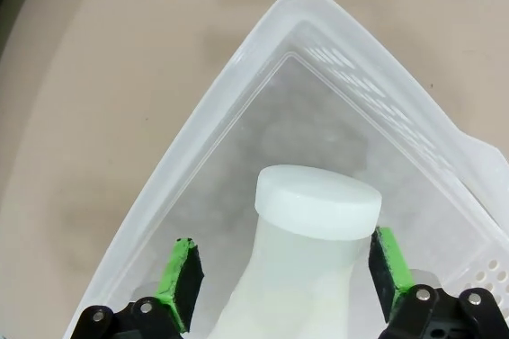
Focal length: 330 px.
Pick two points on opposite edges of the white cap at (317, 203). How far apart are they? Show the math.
Real size ≈ 4.7 cm
Opposite edges: (256, 191), (378, 215)
Size in the image = sqrt((378 - 256)^2 + (215 - 191)^2) = 124 px
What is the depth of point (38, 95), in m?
0.140
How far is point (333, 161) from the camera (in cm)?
16.0
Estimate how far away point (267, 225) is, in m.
0.120
